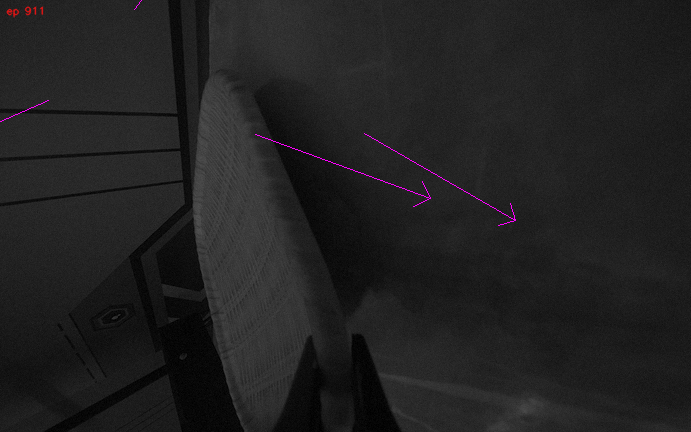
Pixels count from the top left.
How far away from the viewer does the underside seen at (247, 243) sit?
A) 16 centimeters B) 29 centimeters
A

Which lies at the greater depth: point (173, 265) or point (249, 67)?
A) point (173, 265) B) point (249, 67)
A

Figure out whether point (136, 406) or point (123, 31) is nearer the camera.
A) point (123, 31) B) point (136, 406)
A

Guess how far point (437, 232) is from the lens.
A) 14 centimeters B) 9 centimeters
B

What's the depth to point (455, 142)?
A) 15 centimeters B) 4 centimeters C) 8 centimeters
C

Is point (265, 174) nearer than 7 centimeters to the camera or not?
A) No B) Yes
A

